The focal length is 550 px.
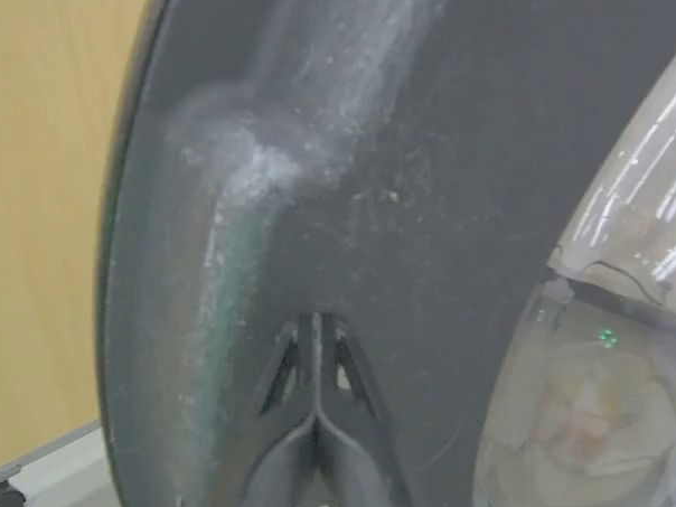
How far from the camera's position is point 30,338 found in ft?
2.114

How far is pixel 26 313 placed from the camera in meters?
0.630

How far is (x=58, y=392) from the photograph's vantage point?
2.298 ft

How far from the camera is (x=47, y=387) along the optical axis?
68.3 centimetres

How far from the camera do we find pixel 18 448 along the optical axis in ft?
2.270
